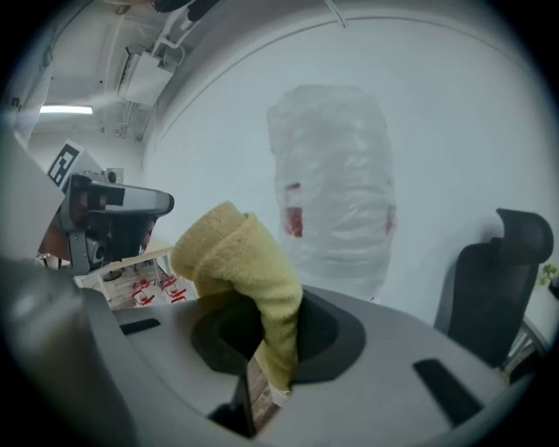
Which is the closer of the two, the bottle near (336,183) or the cloth near (245,267)? Answer in JSON. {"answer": "cloth"}
Which is the closer of the two, the spot at pixel (238,195) or the spot at pixel (231,250)? Answer in JSON. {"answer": "spot at pixel (231,250)"}
Which is the closer of the two, the spot at pixel (231,272) or the spot at pixel (316,164)? Answer in JSON. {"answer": "spot at pixel (231,272)"}
Which is the closer of the two, the spot at pixel (174,230) or the spot at pixel (220,155)? Answer in JSON. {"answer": "spot at pixel (220,155)"}
What's the range from the camera to the spot at pixel (185,171)? Report lengths in millimeters. Answer in JSON. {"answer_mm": 903}
Estimate the true distance between the bottle near (336,183) and the cloth near (245,267). Report lengths in millimeters. Answer in JSON. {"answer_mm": 170}
